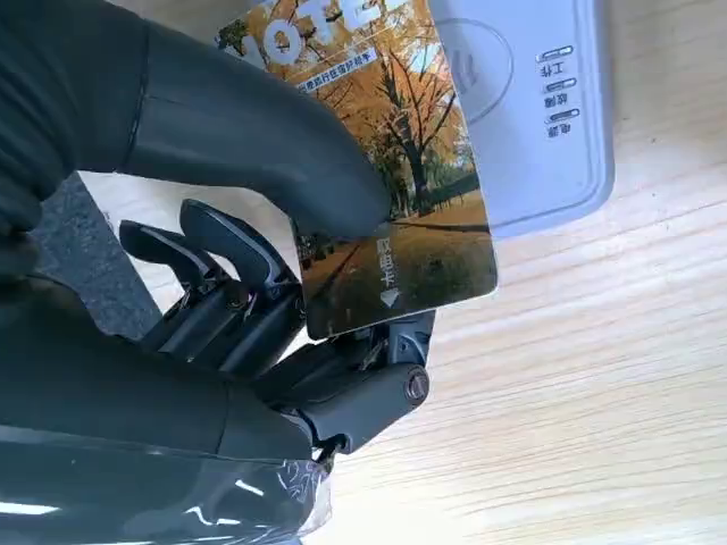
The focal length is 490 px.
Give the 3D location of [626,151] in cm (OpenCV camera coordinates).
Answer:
(9.7, -4.5, 17.6)

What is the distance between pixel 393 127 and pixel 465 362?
12.9 cm

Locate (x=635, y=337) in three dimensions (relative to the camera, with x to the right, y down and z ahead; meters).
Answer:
(0.118, 0.028, 0.208)

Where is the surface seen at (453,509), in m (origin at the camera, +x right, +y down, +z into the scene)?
(0.050, 0.132, 0.270)

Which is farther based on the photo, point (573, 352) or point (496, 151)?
point (573, 352)

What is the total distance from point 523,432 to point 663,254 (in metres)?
0.106

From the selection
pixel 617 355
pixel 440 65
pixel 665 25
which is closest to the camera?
pixel 440 65

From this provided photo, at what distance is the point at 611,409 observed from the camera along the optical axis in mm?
227

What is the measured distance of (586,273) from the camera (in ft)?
0.644

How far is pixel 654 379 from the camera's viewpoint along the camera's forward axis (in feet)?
0.714

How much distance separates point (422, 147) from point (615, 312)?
0.131 meters

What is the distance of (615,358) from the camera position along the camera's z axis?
214mm

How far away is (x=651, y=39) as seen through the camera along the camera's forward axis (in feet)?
0.526

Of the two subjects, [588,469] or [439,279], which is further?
[588,469]

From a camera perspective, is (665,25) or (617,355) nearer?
(665,25)

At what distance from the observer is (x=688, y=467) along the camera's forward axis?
242 millimetres

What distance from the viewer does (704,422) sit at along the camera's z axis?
227mm

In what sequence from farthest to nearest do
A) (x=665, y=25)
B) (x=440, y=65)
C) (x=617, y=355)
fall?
1. (x=617, y=355)
2. (x=665, y=25)
3. (x=440, y=65)

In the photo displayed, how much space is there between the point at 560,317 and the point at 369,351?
0.358 ft

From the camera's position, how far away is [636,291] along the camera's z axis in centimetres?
19.8

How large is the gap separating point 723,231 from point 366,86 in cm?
15.5

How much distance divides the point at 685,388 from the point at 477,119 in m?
0.168

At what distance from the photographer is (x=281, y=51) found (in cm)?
13.0
